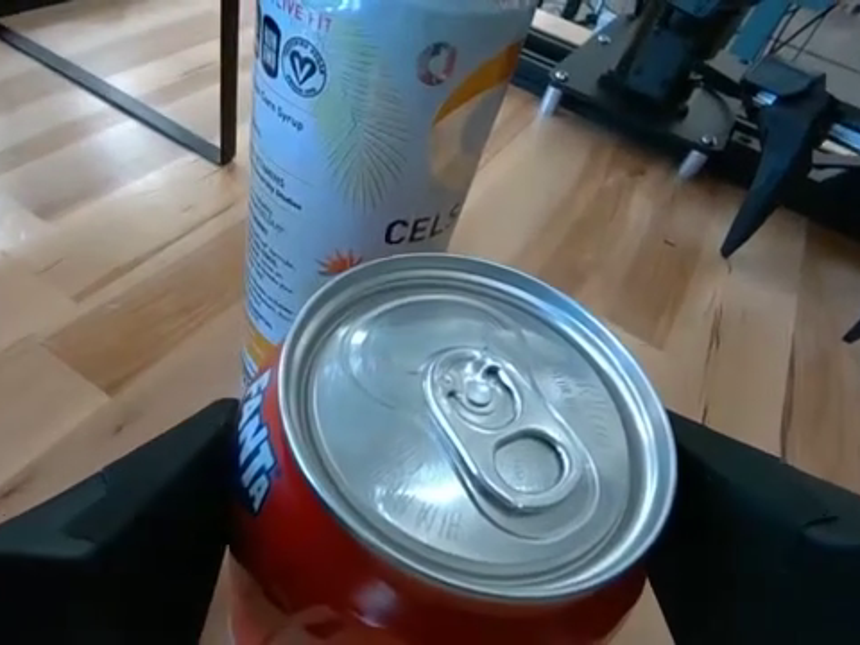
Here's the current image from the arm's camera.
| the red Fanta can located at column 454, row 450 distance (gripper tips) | 31 mm |
